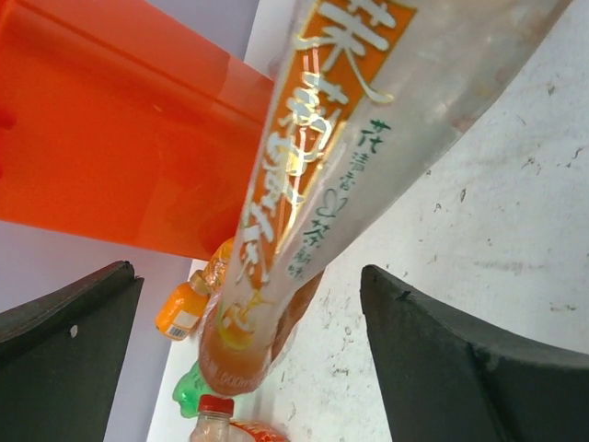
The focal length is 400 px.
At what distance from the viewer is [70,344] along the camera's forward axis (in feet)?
0.30

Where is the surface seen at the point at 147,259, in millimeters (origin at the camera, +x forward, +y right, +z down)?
(726, -276, 72)

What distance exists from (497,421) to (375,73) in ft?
0.23

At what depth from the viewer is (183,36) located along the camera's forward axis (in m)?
0.52

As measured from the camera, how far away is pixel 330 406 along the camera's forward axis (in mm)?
388

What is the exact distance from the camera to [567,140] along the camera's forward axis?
29.1cm

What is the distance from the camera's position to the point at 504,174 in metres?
0.32

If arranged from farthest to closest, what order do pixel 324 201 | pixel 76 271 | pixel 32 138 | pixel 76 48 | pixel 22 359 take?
pixel 76 271
pixel 32 138
pixel 76 48
pixel 324 201
pixel 22 359

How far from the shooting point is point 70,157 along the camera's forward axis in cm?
40.0

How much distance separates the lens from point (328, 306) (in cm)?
43.2

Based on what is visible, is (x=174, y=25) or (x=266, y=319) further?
(x=174, y=25)

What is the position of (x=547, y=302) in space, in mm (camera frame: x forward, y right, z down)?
(272, 164, 53)

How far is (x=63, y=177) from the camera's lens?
1.362 ft

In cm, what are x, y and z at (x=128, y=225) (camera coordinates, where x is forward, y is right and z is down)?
(49.8, -21.5, 0.5)

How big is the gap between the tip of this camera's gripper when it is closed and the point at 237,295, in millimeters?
35

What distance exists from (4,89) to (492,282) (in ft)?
1.42

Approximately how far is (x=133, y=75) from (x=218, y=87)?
4.60 inches

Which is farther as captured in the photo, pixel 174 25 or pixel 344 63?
pixel 174 25

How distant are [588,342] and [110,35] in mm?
465

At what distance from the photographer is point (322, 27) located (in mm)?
90

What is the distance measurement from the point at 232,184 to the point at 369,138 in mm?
414

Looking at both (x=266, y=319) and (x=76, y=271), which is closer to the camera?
(x=266, y=319)

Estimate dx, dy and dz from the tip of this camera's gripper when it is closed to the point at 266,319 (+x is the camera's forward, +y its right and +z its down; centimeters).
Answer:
(-3.8, 1.0, 0.9)

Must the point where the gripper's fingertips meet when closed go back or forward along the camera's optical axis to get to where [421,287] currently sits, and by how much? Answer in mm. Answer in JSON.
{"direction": "forward", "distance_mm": 200}

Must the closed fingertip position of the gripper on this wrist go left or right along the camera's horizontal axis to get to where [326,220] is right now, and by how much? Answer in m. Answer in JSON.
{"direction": "right", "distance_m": 0.026}

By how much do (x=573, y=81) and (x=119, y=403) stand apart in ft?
2.52

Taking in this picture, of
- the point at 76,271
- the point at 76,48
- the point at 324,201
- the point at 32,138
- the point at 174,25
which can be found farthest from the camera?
the point at 76,271
